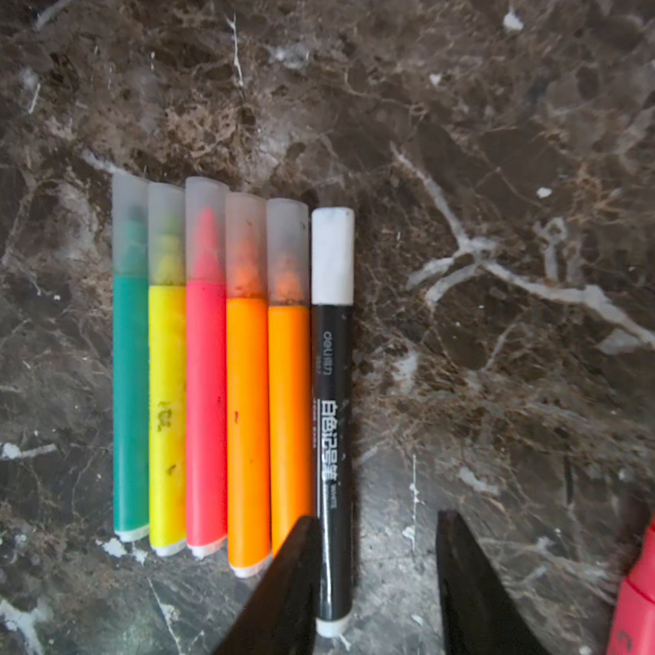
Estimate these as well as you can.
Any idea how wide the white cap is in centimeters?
1.5
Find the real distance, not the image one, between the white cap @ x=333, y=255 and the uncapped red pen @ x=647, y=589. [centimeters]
14.6
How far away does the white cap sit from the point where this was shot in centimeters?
12.9
